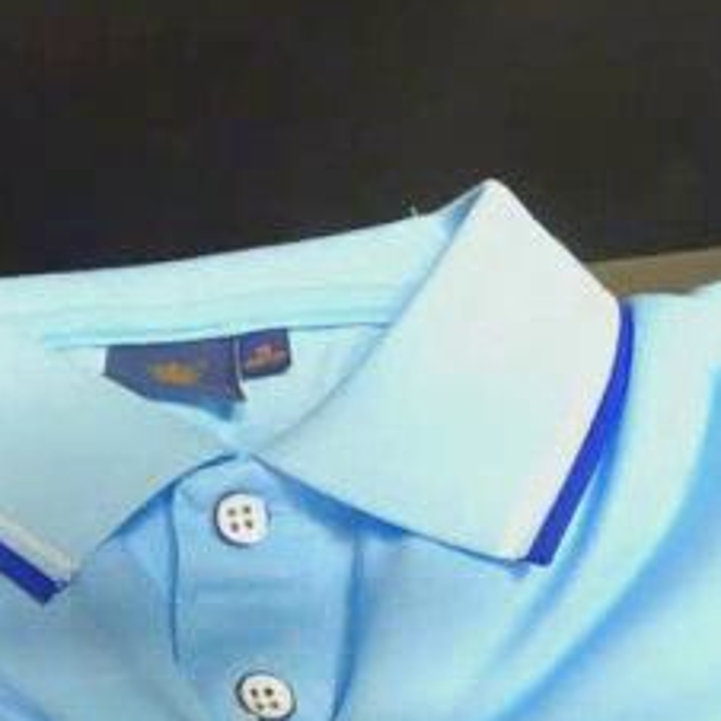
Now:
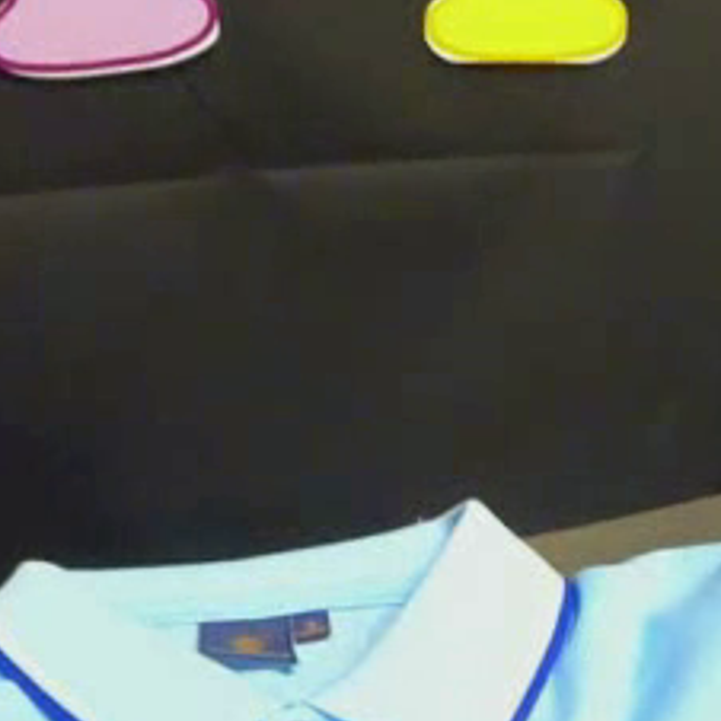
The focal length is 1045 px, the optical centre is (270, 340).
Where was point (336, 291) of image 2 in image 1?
[311, 9]
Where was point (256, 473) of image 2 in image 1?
[213, 215]
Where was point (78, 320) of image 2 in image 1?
[10, 34]
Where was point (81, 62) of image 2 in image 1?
out of view
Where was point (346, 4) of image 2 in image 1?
out of view
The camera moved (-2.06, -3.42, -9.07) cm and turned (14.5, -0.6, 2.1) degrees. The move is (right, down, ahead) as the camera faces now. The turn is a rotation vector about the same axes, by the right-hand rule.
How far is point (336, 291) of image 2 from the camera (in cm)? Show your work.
Same point in image 1: (311, 9)
Lens distortion: too large to triangulate
Depth by eye ≈ 75.6 cm
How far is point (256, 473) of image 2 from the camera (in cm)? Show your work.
Same point in image 1: (213, 215)
Lens distortion: too large to triangulate
Depth by eye ≈ 81.0 cm
